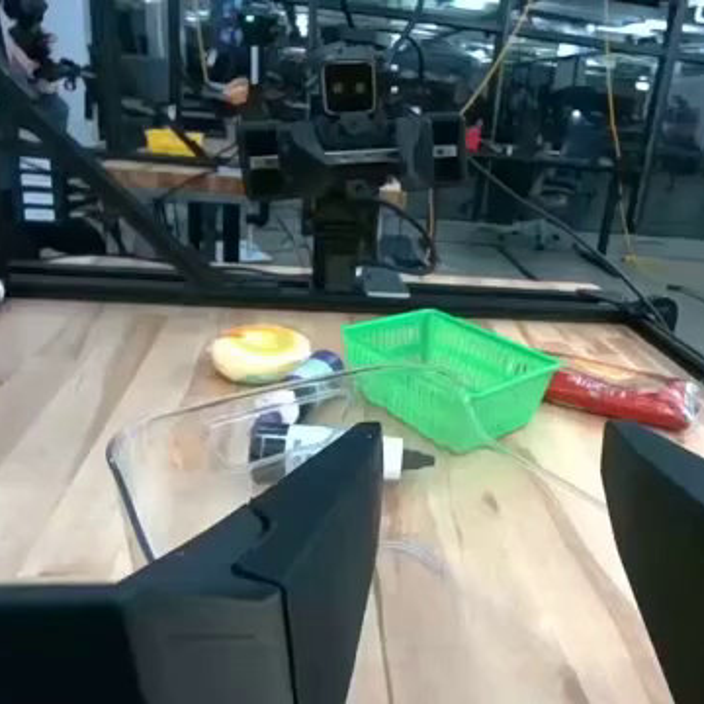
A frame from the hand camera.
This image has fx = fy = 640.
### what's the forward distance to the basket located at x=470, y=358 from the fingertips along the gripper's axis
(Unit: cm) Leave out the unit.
42

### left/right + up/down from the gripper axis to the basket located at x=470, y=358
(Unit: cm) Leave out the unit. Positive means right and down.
[1, 15]

